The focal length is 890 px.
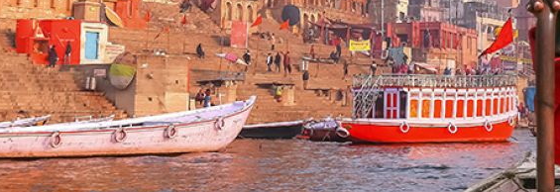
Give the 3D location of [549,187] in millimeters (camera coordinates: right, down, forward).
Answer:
(878, 303, 2830)

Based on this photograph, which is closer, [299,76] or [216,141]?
[216,141]

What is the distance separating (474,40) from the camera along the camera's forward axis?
7580 centimetres

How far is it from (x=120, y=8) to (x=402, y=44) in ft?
83.6

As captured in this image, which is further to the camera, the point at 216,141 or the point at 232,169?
the point at 216,141

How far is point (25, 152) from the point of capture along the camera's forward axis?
26.3m

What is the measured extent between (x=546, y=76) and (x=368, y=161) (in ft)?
81.2

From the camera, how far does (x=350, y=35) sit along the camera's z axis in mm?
68122

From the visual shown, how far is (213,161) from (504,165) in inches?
343

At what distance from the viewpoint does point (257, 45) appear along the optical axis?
5115cm

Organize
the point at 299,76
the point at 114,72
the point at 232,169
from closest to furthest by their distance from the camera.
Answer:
the point at 232,169
the point at 114,72
the point at 299,76

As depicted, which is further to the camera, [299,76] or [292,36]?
[292,36]

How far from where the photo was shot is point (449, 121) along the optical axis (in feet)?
118

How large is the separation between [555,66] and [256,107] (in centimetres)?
3873

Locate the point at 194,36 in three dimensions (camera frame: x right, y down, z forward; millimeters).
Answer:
(-4530, -3269, 48962)

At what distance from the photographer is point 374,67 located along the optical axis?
5360 centimetres

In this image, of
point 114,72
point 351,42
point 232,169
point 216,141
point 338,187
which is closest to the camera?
point 338,187

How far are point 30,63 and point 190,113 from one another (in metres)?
9.47

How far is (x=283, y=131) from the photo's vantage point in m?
38.5

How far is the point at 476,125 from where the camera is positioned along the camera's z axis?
120 ft

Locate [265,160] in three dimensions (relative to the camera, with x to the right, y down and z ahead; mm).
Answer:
(-404, 1933, 27037)

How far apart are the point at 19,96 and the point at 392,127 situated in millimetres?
13672

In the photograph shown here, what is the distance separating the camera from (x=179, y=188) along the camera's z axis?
19.7m
